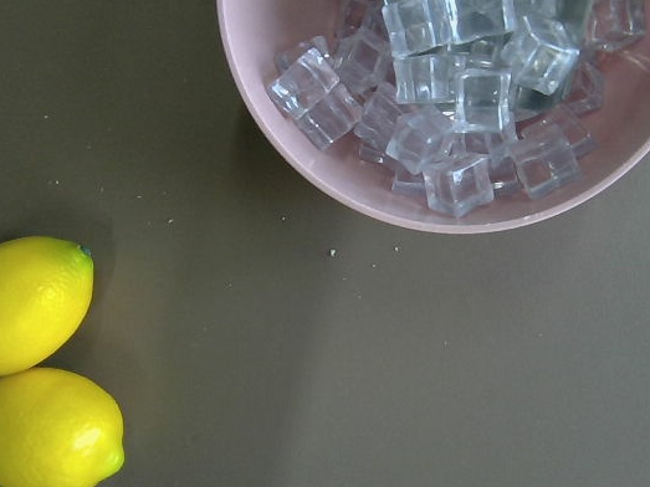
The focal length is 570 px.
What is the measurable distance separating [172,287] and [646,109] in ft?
0.887

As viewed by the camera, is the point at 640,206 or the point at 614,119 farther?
the point at 640,206

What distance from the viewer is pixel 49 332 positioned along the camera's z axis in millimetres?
314

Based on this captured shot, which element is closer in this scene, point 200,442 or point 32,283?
point 32,283

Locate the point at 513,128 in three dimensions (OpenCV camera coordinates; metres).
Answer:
(0.085, -0.052, 0.253)

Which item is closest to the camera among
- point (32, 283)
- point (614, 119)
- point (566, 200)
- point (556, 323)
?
point (566, 200)

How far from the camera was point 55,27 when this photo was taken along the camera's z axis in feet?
1.139

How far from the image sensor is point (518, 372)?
332mm

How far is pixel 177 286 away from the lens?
353 millimetres

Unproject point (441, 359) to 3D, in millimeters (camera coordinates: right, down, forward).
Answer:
(69, 68, 337)

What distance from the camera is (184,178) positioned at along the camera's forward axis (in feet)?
1.135

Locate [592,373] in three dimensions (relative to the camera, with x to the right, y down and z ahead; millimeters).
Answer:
(155, 75, 327)

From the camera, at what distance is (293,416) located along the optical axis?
0.351 metres

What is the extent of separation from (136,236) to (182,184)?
0.140 feet

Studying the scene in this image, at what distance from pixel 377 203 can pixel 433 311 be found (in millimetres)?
110

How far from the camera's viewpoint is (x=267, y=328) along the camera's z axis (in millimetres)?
348

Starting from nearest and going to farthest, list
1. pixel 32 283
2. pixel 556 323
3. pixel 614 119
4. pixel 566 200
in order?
pixel 566 200, pixel 614 119, pixel 32 283, pixel 556 323

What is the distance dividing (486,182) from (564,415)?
0.541 feet

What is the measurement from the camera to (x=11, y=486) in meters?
0.312

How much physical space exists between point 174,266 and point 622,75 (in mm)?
265

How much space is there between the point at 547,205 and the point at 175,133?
0.713ft

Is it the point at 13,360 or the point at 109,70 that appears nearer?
the point at 13,360

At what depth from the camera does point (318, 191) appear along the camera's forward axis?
0.337 m
